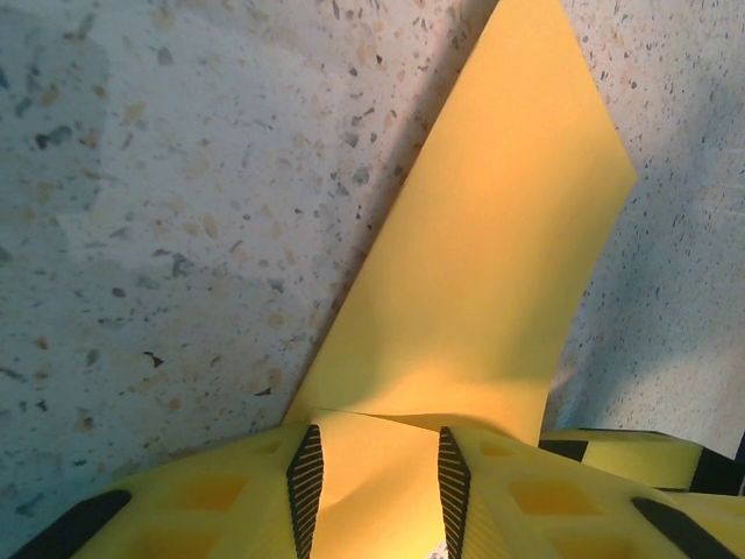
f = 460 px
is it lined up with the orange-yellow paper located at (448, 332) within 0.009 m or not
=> no
